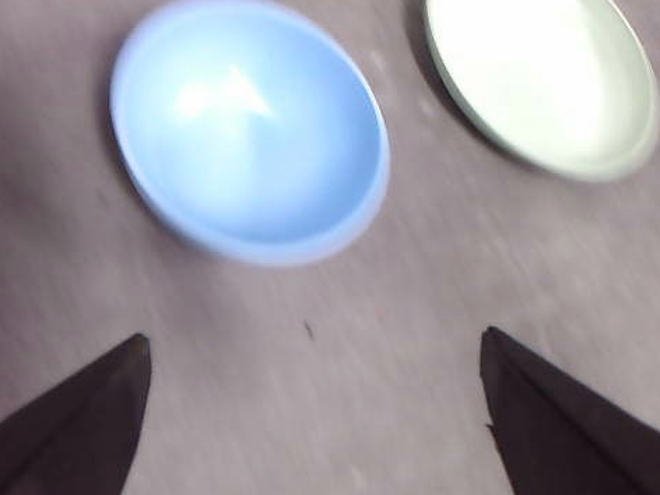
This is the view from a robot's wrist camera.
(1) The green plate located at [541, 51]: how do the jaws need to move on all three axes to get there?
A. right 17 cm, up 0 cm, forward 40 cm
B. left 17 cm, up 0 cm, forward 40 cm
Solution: A
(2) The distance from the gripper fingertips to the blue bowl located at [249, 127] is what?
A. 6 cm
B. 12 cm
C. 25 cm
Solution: C
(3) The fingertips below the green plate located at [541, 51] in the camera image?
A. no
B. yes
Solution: B
